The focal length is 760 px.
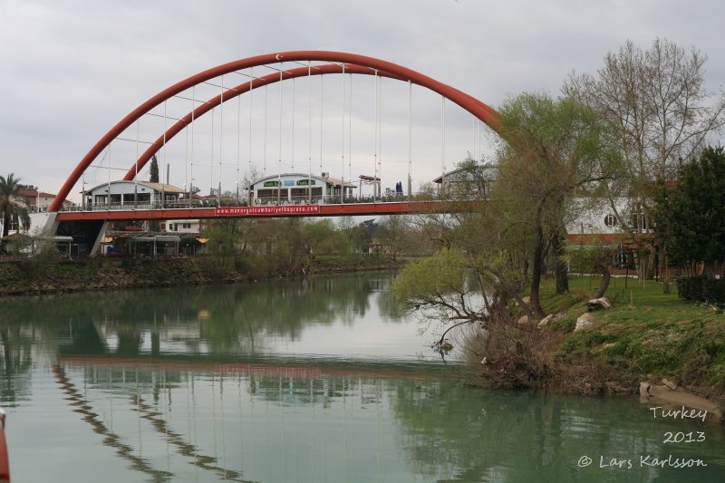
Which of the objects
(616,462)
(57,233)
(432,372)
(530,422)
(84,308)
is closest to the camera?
(616,462)

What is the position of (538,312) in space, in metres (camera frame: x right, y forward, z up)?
(6.09, 26.28, -2.44)

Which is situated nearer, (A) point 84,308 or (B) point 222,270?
(A) point 84,308

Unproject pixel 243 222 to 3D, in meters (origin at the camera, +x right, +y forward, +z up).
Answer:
(-11.90, 75.94, 1.90)

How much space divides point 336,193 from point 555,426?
46008 mm

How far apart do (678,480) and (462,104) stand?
35078mm

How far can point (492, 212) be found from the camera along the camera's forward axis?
2909 cm

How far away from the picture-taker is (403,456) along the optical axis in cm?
1483

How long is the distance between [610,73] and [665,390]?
2030 cm

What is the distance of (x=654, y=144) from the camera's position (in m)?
34.1

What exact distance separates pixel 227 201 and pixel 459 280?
122ft

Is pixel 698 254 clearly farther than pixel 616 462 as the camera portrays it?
Yes

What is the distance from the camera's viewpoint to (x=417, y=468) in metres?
14.1

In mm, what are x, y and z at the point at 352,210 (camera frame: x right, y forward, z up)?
(-610, 48781, 1976)

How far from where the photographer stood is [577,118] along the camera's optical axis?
28172mm

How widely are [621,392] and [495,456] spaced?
16.8ft

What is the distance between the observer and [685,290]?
25453 mm

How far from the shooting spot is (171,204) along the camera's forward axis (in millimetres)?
61562

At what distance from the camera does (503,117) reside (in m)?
29.5

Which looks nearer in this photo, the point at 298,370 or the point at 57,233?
the point at 298,370

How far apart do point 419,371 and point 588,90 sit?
17712mm

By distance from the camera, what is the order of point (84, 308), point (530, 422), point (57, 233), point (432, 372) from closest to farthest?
point (530, 422)
point (432, 372)
point (84, 308)
point (57, 233)

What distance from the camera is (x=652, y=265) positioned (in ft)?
121
